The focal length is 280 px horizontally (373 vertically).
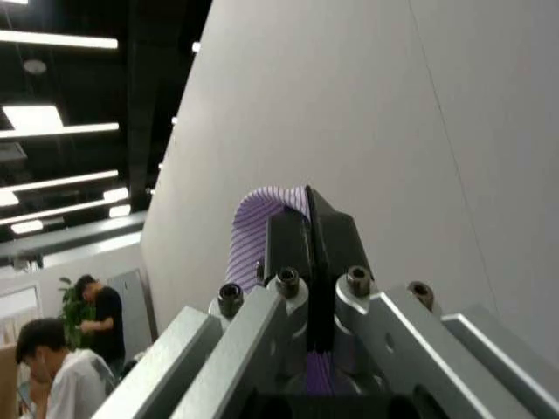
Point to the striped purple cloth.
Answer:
(258, 229)

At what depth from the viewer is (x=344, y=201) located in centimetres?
74.9
